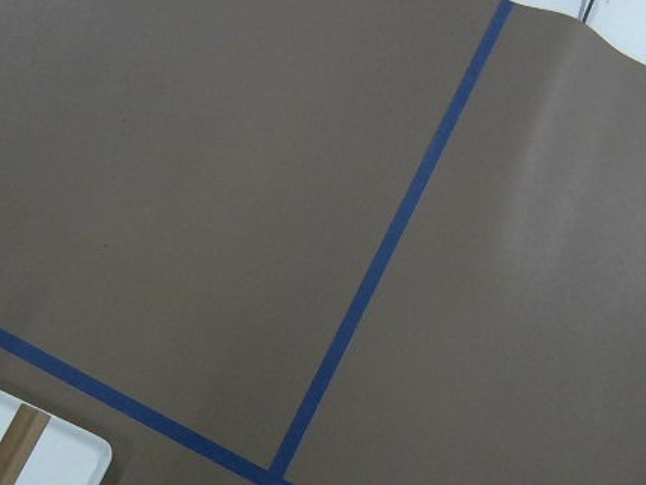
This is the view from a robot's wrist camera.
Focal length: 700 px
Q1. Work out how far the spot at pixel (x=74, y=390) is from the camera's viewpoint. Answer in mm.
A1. 418

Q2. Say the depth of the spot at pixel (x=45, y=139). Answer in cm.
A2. 46.9

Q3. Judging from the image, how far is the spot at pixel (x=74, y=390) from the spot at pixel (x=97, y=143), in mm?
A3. 167

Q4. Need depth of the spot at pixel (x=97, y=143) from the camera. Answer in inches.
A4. 18.6

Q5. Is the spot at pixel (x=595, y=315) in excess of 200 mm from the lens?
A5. yes

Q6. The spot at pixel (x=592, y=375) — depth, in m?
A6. 0.464

